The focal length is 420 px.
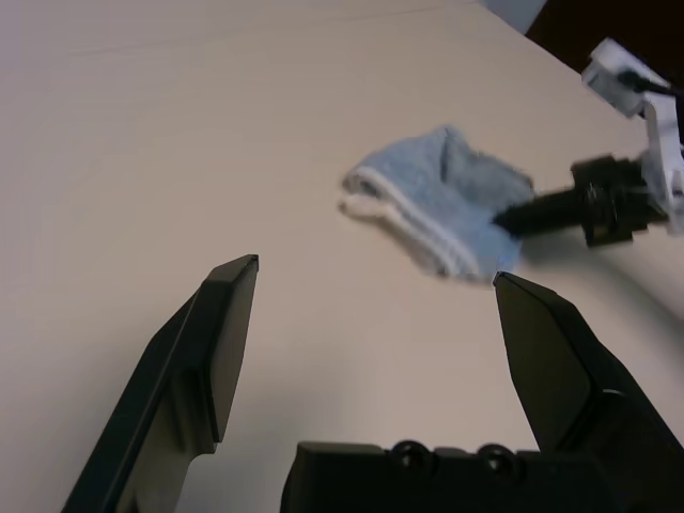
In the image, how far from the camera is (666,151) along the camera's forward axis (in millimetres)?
264

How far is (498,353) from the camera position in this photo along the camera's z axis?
269 millimetres

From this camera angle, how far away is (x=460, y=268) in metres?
0.30

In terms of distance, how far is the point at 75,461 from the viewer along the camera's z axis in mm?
188

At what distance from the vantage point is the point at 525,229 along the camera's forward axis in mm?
329

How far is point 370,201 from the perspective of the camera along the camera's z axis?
1.029 ft

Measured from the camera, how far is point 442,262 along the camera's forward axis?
0.988 feet

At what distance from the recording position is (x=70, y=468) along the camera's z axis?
18.6 cm

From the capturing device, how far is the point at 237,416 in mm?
215
